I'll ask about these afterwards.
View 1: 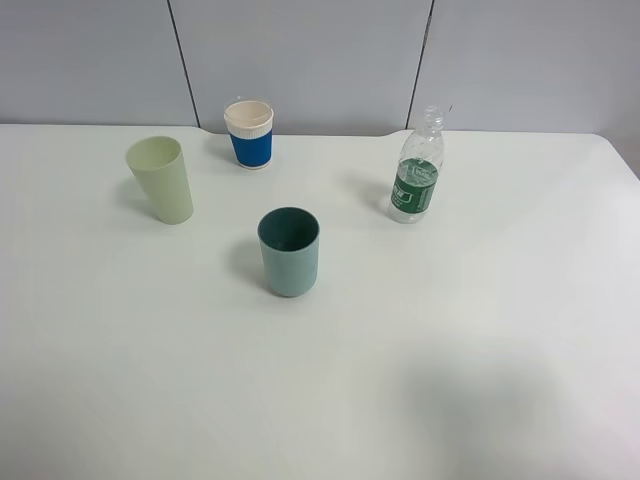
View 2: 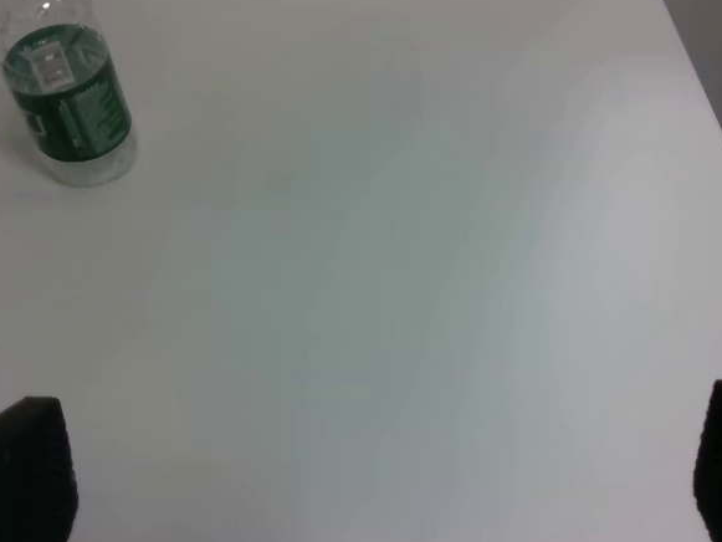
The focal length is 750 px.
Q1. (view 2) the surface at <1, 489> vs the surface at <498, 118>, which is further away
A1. The surface at <498, 118>

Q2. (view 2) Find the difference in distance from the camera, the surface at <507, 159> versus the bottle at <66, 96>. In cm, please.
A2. 10.5 centimetres

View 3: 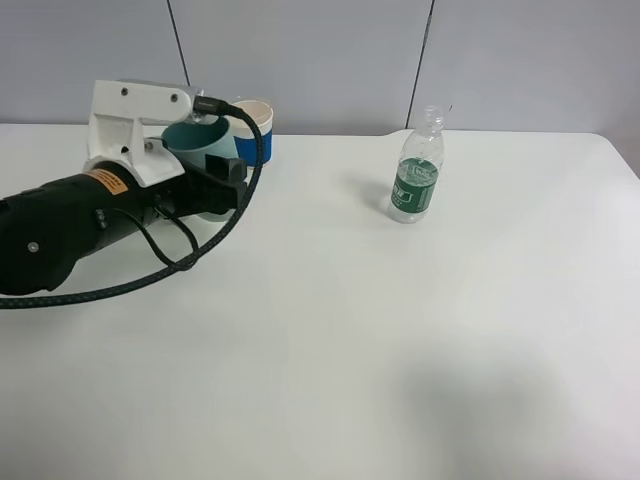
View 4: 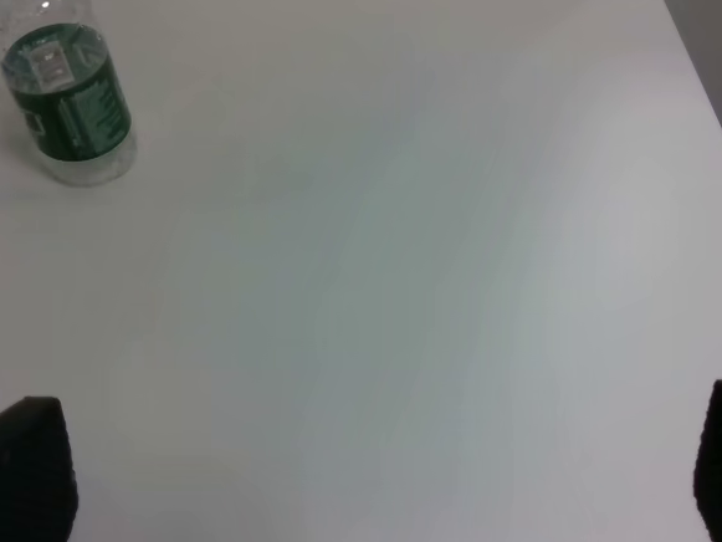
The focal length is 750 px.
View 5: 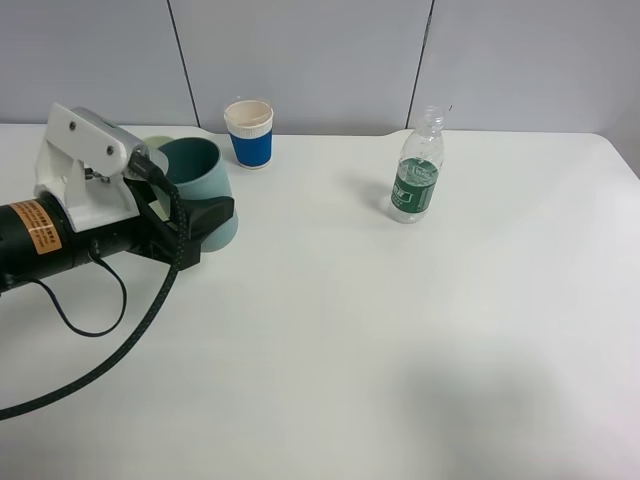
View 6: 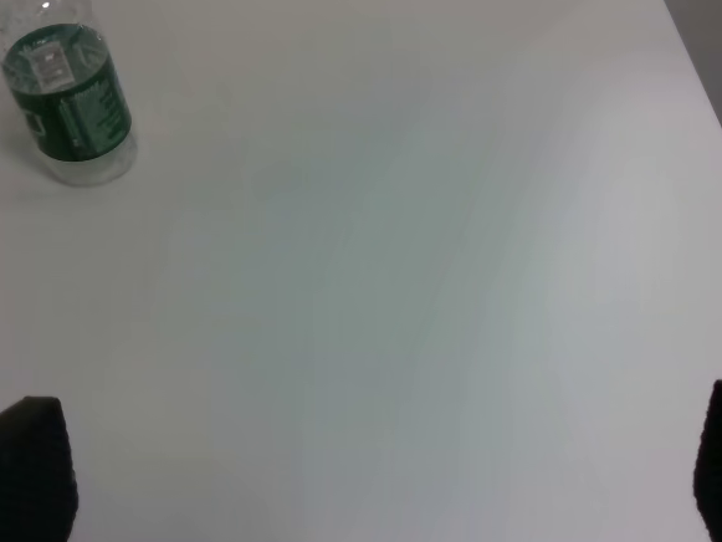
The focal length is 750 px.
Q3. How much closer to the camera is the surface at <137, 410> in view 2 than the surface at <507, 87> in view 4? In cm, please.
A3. 17.2 centimetres

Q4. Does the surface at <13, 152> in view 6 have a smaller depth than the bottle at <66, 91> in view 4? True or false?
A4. False

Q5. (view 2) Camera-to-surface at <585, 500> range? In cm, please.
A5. 34.9 centimetres

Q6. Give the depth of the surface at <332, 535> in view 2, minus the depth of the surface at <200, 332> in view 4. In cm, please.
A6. -6.1 centimetres

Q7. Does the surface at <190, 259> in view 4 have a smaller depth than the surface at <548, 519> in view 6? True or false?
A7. False

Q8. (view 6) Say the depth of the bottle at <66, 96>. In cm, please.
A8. 38.5 centimetres

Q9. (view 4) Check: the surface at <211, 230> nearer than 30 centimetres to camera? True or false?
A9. False

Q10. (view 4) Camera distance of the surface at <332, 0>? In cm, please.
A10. 58.9 centimetres

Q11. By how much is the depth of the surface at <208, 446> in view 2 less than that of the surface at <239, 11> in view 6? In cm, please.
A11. 21.8 centimetres

